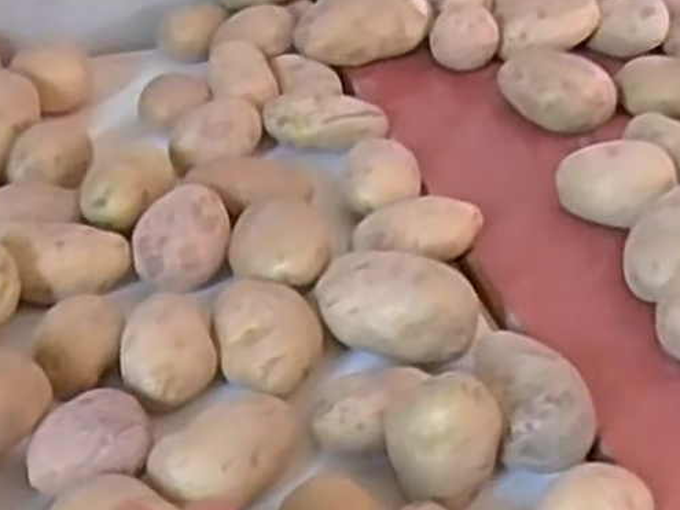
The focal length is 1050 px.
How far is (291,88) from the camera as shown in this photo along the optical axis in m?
0.77

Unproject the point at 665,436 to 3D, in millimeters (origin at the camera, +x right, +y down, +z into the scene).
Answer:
(167, 94, 557)

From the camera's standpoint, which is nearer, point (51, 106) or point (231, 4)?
point (51, 106)

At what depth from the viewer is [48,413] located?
1.684 feet

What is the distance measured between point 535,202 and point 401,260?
15.6 centimetres

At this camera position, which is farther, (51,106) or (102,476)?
(51,106)

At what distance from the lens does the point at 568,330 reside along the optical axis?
2.014ft

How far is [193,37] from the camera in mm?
829

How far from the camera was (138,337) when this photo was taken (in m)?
0.55

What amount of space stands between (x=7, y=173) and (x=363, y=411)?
0.974ft

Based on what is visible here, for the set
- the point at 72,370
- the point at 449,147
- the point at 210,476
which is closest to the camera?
the point at 210,476

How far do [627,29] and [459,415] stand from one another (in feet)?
1.51

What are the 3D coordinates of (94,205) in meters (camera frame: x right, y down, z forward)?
(-0.151, -0.030, 0.638)

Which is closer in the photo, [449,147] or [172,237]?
[172,237]

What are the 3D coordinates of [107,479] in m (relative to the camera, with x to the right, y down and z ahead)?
(-0.110, 0.106, 0.491)

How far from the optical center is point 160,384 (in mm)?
538

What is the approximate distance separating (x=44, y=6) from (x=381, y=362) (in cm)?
41.9

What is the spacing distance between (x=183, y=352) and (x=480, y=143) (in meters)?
0.30

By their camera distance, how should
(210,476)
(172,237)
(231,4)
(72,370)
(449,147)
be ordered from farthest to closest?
(231,4), (449,147), (172,237), (72,370), (210,476)

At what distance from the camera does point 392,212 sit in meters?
0.66

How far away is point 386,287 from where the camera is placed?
57.4 cm

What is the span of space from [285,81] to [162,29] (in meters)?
0.13

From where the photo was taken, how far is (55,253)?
596 millimetres
